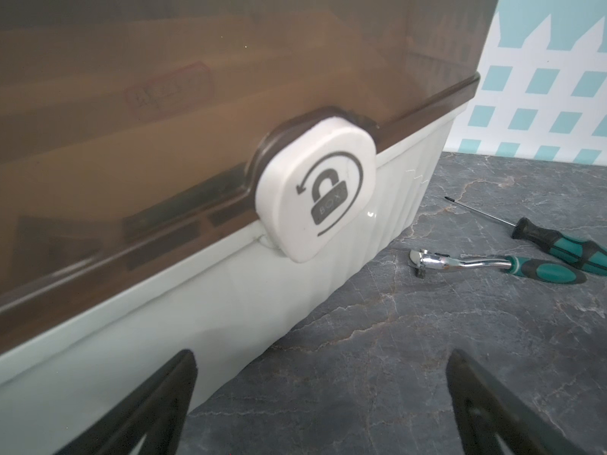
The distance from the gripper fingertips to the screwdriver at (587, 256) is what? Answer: 28.1 cm
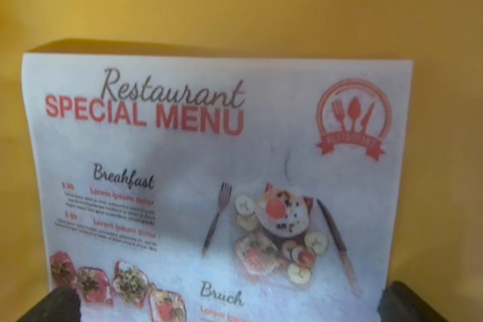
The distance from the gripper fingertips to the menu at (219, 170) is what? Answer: 4.0 cm
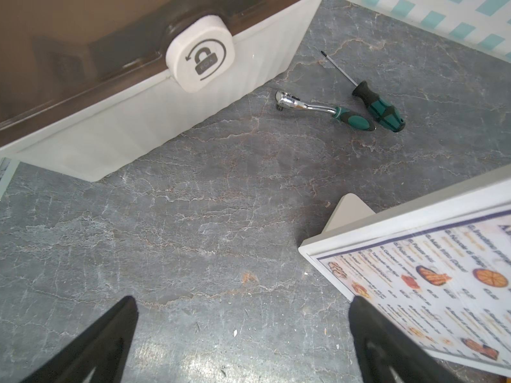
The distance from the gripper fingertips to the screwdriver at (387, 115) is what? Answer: 33.4 cm
